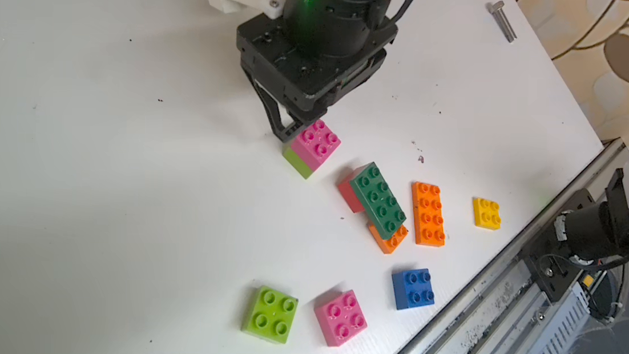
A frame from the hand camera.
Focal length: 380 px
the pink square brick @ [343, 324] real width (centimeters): 3.5
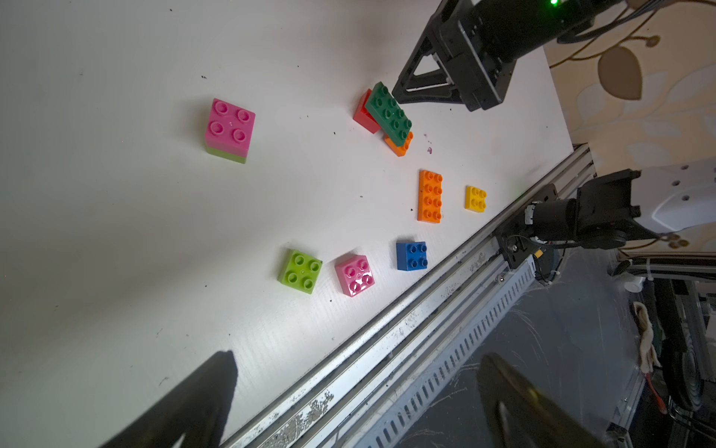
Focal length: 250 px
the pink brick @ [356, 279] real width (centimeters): 3.5
